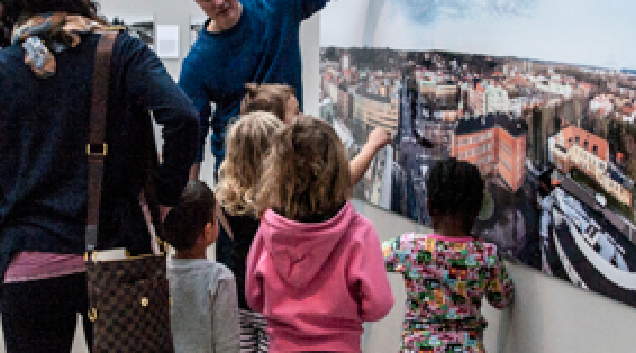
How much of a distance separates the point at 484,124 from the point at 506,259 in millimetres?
473

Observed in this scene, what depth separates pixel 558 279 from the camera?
3918 millimetres

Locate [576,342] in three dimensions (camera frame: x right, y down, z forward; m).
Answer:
(0.79, 0.51, 3.83)

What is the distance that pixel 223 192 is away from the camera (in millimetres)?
4507

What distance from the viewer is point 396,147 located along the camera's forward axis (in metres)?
5.17

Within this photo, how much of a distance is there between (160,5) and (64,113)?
781 centimetres

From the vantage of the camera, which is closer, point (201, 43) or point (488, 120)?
point (488, 120)

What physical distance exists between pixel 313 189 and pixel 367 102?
5.83ft

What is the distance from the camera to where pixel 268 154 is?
4275mm

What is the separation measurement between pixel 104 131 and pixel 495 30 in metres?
1.52

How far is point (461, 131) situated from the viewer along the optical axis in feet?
14.8

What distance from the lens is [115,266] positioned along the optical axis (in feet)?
11.2

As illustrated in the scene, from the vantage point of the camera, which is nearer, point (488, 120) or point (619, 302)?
point (619, 302)

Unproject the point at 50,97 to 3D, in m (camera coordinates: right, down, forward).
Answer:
(-0.74, -0.22, 3.43)

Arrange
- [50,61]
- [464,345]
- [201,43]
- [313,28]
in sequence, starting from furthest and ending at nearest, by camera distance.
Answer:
[313,28], [201,43], [464,345], [50,61]

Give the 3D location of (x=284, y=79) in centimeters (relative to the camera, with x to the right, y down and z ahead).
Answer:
(-14, -41, 525)

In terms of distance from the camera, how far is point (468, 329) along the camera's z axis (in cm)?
421

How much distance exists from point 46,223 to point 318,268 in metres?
0.85

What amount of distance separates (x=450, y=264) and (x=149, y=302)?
115 cm

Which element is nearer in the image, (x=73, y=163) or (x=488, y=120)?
(x=73, y=163)

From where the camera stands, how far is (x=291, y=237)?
149 inches

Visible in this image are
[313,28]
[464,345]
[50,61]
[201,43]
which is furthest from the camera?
[313,28]

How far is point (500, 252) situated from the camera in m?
4.28
